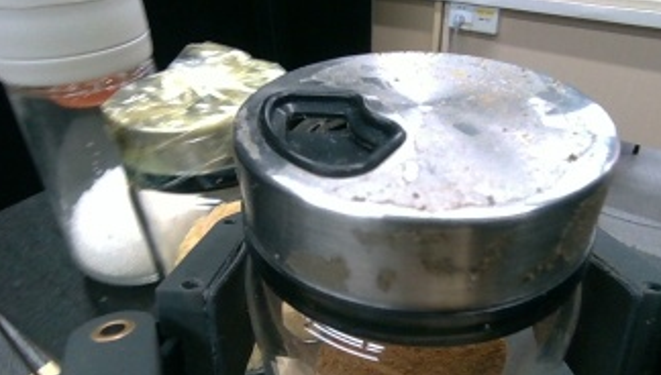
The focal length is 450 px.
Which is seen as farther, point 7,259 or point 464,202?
point 7,259

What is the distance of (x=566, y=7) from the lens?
1.279m

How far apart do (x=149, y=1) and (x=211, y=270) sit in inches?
45.12

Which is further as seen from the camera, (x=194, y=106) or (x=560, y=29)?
(x=560, y=29)

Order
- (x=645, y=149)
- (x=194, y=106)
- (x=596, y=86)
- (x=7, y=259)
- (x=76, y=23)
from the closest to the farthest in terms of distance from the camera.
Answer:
(x=194, y=106)
(x=76, y=23)
(x=7, y=259)
(x=596, y=86)
(x=645, y=149)

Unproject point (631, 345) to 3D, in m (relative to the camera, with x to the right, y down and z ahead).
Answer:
(0.047, 0.025, 0.065)

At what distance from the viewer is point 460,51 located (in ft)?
5.185

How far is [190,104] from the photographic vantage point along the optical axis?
0.400 feet

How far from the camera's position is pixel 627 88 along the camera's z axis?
1.276 meters

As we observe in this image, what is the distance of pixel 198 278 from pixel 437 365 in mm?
39

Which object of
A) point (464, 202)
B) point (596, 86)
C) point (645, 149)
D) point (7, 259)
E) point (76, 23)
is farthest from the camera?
point (645, 149)

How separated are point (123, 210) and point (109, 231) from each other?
0.040 feet

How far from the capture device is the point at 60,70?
0.162 meters

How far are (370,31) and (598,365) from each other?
4.626 ft

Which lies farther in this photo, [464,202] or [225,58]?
[225,58]

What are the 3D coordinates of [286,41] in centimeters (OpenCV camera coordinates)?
(-12.3, -41.8, 130.4)

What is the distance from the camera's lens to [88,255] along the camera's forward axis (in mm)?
207

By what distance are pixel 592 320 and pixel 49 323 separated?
219 millimetres

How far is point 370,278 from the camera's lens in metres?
0.055

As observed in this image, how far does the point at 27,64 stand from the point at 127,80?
3.1 centimetres

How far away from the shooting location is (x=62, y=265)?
23.7 centimetres

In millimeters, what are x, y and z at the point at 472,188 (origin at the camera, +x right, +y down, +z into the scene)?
(17, 0, 53)

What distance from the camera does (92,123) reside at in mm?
175
